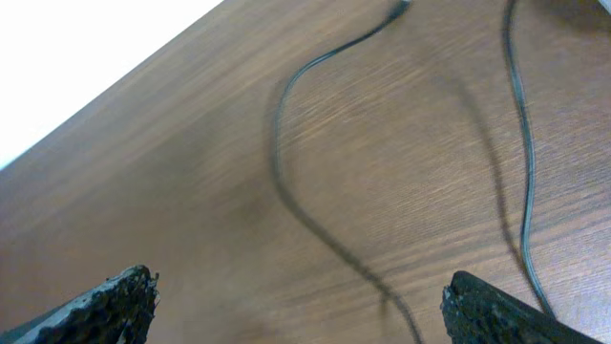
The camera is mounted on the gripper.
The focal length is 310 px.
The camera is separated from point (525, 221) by 0.243 m.
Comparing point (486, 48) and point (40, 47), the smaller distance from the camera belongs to point (486, 48).
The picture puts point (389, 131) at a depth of 0.300 m.
